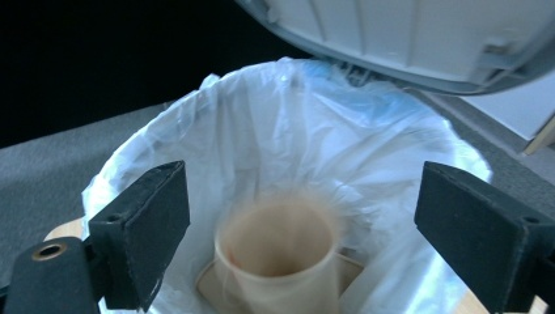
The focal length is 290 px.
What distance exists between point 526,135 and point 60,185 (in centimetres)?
211.6

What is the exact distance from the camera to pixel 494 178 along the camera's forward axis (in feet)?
3.86

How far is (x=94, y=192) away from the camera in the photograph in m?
0.16

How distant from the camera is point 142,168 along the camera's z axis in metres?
0.19

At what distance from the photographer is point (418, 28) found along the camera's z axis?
0.15m

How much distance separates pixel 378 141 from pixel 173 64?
123.0cm

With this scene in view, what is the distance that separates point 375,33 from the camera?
17.9 cm

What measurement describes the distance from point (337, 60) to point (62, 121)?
5.417ft

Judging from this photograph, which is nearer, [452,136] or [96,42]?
[452,136]

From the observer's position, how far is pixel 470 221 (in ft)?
0.23

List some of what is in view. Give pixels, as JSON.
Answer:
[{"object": "paper cup", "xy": [282, 258]}]

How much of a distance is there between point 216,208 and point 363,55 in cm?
18.5

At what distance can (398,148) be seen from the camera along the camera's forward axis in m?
0.20

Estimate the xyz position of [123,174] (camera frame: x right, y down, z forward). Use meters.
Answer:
(-0.094, 0.011, 0.174)

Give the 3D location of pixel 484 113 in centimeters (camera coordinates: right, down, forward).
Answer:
(101.0, -21.2, 136.9)

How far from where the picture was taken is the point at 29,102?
132.8 cm

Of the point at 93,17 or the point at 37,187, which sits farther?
the point at 37,187

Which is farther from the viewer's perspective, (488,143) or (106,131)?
(106,131)
